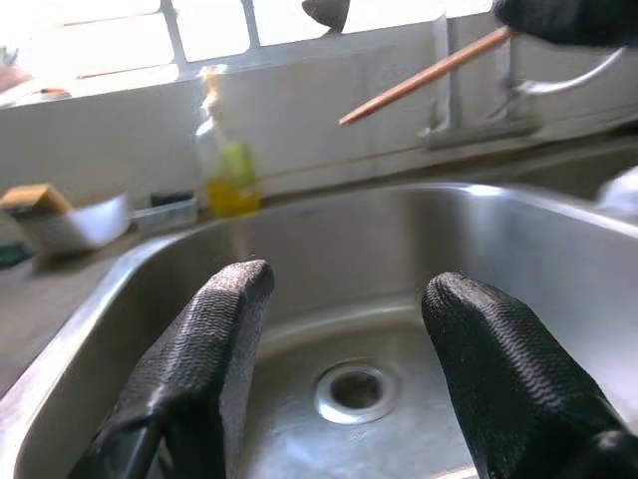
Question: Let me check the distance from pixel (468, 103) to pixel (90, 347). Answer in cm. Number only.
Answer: 49.8

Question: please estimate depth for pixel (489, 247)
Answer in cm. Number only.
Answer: 49.3

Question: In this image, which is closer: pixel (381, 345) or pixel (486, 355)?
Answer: pixel (486, 355)

